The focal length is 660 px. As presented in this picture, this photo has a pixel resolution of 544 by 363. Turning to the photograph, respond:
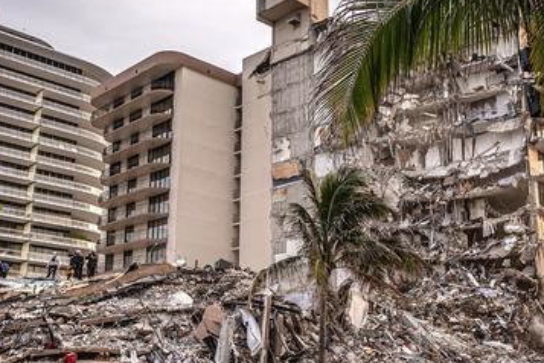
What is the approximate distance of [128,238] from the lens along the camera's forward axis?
60559 mm

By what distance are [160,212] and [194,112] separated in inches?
369

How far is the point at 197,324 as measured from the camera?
27144 millimetres

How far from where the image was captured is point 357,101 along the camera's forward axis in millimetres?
6836

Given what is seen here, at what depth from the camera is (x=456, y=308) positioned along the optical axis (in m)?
39.6

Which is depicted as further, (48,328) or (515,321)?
(515,321)

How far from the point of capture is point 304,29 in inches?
2176

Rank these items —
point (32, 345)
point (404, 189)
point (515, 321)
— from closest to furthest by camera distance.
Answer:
point (32, 345) < point (515, 321) < point (404, 189)

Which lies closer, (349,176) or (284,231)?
(349,176)

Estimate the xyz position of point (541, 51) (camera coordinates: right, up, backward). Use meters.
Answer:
(2.97, 1.43, -7.72)

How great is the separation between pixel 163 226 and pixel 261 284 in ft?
122

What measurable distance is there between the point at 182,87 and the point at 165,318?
3385 cm

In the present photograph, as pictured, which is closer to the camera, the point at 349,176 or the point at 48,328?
the point at 349,176

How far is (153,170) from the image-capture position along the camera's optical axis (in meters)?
59.4

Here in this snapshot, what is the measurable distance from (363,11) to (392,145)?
4417 centimetres

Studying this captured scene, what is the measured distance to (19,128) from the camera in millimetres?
75827

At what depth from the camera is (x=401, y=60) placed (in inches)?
269

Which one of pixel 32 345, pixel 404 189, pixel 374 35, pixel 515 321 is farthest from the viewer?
pixel 404 189

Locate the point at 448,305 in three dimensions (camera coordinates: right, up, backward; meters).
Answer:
(10.39, -7.37, -39.64)

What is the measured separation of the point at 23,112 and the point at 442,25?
254 ft

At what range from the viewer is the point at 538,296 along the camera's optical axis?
42514mm

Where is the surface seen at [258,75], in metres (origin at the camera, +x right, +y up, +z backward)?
(-1.28, 9.31, -58.91)

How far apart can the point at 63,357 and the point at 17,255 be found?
5259 cm
